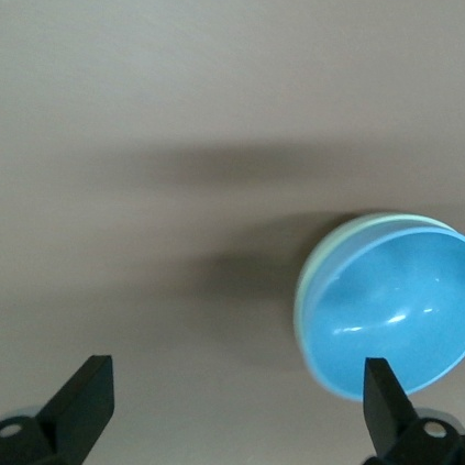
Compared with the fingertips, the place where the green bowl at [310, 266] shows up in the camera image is higher.
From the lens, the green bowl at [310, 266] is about 11.6 inches away.
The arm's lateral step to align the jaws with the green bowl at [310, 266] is 1.6 inches to the right.
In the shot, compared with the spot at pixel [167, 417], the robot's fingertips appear higher.
